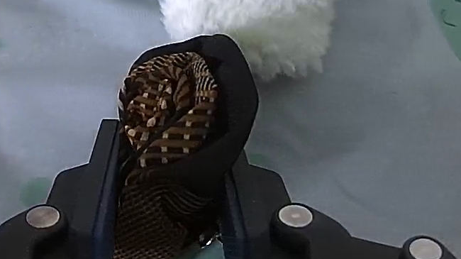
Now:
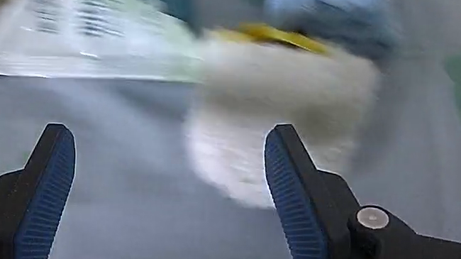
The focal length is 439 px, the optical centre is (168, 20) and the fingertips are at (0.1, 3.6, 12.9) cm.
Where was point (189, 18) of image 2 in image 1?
out of view
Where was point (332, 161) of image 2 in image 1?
[299, 42]
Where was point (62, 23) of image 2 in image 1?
out of view
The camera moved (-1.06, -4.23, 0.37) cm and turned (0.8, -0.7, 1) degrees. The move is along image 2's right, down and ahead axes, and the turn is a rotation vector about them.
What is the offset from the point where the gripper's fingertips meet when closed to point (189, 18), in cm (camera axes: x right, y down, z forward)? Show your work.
In image 1: out of view, so can't triangulate
Estimated depth ≈ 17.2 cm
Right of the camera = (x - centre x) × depth / focal length = (189 - 168) × 17.2 / 439 = 0.8 cm
Down from the camera = (y - centre y) × depth / focal length = (18 - 20) × 17.2 / 439 = -0.1 cm
Offset = (right, down, depth) - fingertips = (0.8, -0.1, 17.2) - (0.1, 3.6, 12.9) = (0.7, -3.7, 4.3) cm
If I closed now, would that point be between the fingertips? no
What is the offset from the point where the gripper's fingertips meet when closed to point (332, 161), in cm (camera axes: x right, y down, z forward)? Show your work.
In image 1: (299, 42)
Lens distortion: too large to triangulate
Estimated depth ≈ 13.9 cm
Right of the camera ≈ 5.7 cm
Down from the camera ≈ 4.9 cm
Offset = (right, down, depth) - fingertips = (5.7, 4.9, 13.9) - (0.1, 3.6, 12.9) = (5.6, 1.3, 1.0) cm
If I closed now, would that point be between the fingertips? no
